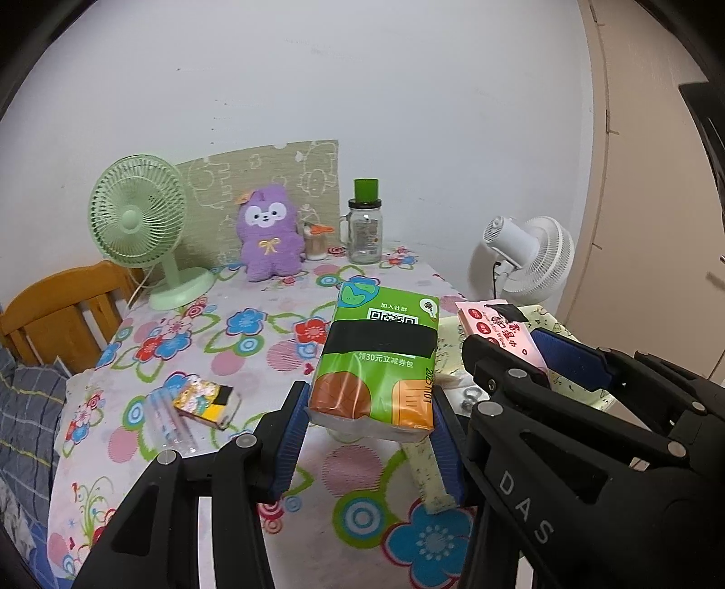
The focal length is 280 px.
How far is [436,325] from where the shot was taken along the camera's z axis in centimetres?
12.9

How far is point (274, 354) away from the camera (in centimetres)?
37.5

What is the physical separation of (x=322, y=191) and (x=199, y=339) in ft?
1.49

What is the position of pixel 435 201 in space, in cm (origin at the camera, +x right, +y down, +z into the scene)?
(20.2, -33.0, 73.9)

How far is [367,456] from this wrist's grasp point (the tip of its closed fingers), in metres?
0.16

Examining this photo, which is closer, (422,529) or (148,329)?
(422,529)

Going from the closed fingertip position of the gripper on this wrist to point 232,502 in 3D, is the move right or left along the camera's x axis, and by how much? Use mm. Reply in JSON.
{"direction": "left", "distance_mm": 31}

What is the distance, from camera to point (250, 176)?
1.849 ft

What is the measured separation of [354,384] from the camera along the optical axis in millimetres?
107

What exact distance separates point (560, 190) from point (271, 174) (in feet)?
3.43

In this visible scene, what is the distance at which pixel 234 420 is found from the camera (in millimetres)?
281

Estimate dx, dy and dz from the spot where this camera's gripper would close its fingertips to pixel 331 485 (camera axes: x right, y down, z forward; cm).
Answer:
(-3.2, 12.2, 9.2)

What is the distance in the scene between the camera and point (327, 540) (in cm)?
17.7

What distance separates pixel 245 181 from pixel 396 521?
2.286 feet

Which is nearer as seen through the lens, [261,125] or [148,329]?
[148,329]

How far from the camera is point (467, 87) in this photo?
0.56 m

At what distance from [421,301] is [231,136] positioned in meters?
0.64

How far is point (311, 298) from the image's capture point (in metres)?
0.50

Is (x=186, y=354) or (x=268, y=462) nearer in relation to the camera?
(x=268, y=462)

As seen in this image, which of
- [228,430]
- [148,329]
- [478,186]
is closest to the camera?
[228,430]

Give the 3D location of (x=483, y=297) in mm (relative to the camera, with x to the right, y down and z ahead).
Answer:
(452, -73, 1000)

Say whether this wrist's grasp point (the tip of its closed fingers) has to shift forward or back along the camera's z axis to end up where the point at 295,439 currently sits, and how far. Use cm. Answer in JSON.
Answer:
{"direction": "back", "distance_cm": 4.3}

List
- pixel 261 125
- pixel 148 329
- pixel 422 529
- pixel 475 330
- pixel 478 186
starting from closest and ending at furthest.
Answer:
pixel 475 330 < pixel 422 529 < pixel 148 329 < pixel 261 125 < pixel 478 186

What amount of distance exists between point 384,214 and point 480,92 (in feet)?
1.66

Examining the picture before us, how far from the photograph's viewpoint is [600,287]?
86.9 cm

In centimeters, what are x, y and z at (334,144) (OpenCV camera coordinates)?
(-7.5, -41.6, 58.2)

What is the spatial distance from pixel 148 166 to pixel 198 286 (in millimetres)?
284
